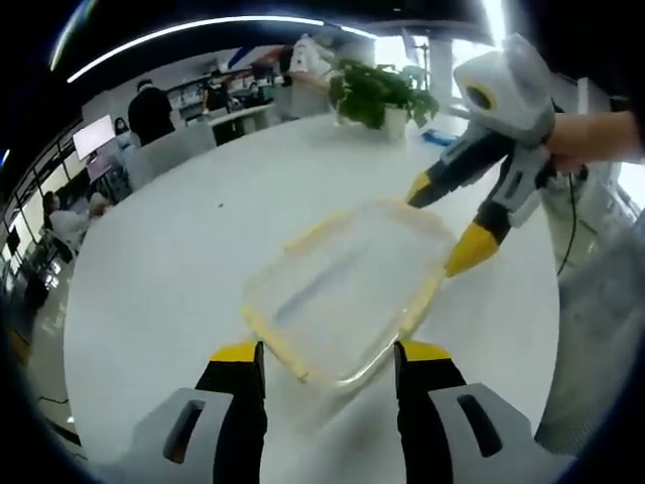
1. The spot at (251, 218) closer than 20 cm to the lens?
No.
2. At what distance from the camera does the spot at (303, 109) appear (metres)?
1.332 m.
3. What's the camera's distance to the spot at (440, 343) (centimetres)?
16.5 cm.
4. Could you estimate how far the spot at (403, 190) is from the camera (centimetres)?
37.6 cm.
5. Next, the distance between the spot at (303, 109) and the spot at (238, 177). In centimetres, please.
117.3 cm.
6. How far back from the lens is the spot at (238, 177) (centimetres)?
48.1 cm.
